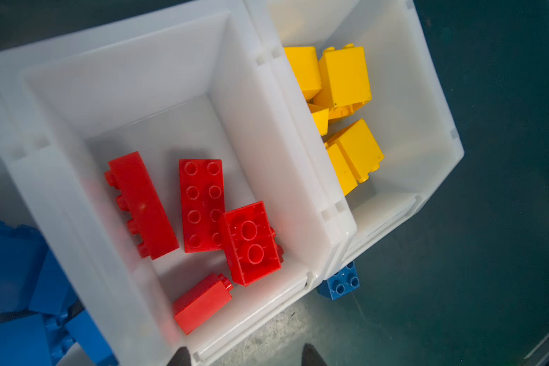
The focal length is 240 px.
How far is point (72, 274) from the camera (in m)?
0.103
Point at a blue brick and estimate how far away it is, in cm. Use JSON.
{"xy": [342, 282], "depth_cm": 21.3}
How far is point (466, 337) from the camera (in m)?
0.282
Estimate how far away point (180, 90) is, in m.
0.171
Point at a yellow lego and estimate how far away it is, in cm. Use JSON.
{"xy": [302, 56], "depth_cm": 18.4}
